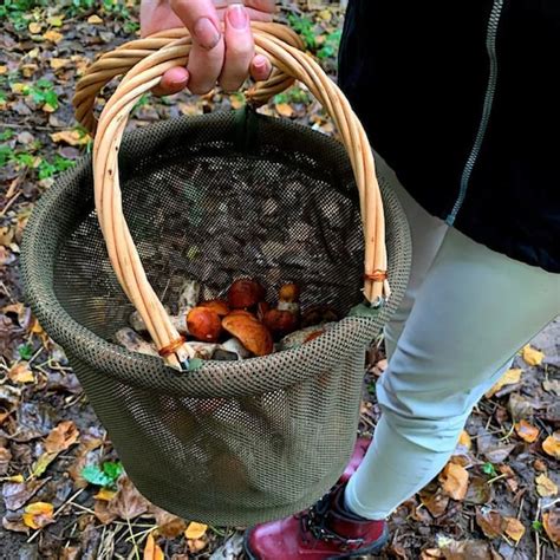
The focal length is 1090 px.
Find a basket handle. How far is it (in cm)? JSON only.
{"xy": [143, 80], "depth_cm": 84.9}
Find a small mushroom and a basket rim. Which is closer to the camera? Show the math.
Small mushroom: at (284, 312), depth ≈ 112.4 cm
Basket rim: at (156, 366), depth ≈ 82.2 cm
Depths: 82.2 < 112.4
Closer: basket rim
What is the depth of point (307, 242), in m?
1.144
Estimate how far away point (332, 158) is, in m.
1.024
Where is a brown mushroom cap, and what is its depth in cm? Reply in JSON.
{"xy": [249, 332], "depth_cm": 106.5}
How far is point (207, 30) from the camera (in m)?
0.820
